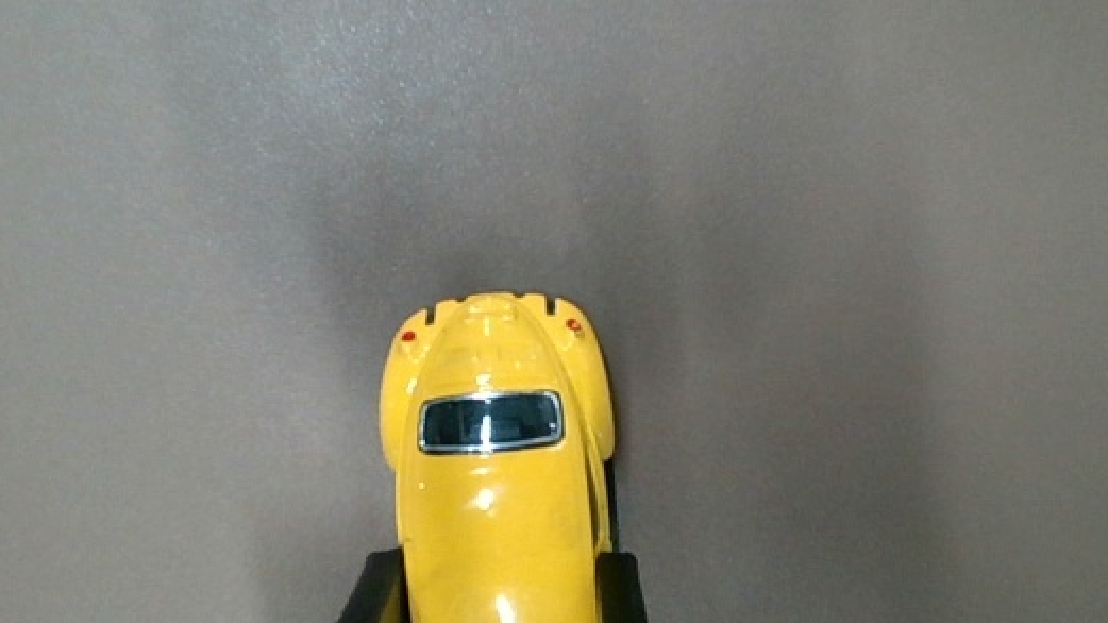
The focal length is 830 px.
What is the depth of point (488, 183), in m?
0.18
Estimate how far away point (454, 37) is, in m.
0.17
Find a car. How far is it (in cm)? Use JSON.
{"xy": [494, 396], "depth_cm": 15.0}
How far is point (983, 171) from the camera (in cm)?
18.1
